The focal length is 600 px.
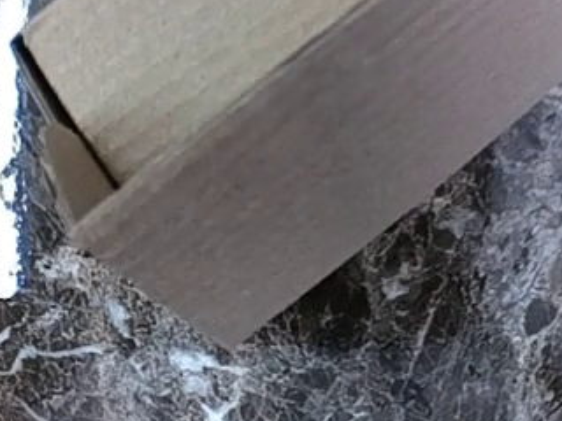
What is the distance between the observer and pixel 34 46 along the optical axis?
9.4cm

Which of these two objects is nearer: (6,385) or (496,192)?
(6,385)

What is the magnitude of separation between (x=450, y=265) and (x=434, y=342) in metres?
0.03

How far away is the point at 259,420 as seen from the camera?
8.65 inches

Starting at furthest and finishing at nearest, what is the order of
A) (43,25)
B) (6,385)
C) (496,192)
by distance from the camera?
(496,192) > (6,385) > (43,25)

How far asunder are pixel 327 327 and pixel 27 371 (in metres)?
0.11

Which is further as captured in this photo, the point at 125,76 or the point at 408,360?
the point at 408,360

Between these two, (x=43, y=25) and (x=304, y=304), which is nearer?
(x=43, y=25)

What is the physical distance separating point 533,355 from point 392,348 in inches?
2.59

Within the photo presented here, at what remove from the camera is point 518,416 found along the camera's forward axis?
24.0 centimetres

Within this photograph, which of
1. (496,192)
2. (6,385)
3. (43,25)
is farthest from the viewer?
(496,192)

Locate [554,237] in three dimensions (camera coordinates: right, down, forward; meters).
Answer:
(0.112, 0.013, 0.231)

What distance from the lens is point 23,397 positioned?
0.669 ft

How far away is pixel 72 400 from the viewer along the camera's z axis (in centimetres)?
20.7

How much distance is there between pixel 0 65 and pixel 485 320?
205 millimetres

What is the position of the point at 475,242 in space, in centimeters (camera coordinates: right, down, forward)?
(7.5, 1.3, 22.4)

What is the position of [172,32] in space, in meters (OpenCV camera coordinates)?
(-0.018, -0.029, 0.096)

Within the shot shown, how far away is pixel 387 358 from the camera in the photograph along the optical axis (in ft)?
0.74

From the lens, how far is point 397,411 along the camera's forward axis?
229mm

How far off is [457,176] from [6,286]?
0.17m

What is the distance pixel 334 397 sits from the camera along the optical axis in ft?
0.73

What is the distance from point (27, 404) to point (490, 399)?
184 mm

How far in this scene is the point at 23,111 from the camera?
0.19 metres
